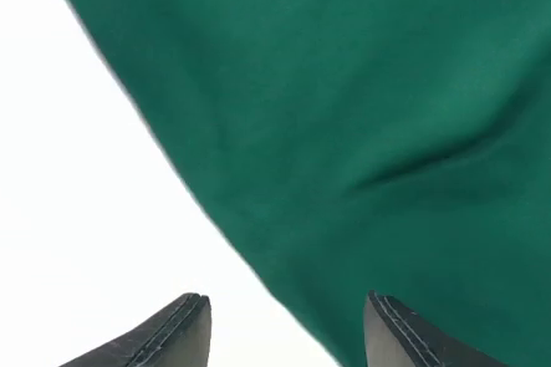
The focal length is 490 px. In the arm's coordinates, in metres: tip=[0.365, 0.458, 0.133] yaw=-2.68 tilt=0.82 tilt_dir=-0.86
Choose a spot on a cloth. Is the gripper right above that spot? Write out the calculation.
Cloth: pixel (440, 125)
Spot straight below the gripper: (322, 263)
Offset right in the image ≈ 0.050 m
Offset up in the image ≈ 0.059 m
Image right, in the arm's axes = (cos(yaw), sin(yaw)) = (cos(-2.68), sin(-2.68)) = (-0.895, -0.445)
Image up, in the arm's axes = (-sin(yaw), cos(yaw)) = (0.445, -0.895)
Move = offset right × image right + offset up × image up = 0.050 × (-0.895, -0.445) + 0.059 × (0.445, -0.895) = (-0.018, -0.075) m
New position = tip + move = (0.365, 0.458) + (-0.018, -0.075) = (0.347, 0.383) m
Distance to move = √((-0.018)² + (-0.075)²) = 0.077 m
Lined up (within 0.02 m)? 0.077 ≥ 0.02, so no
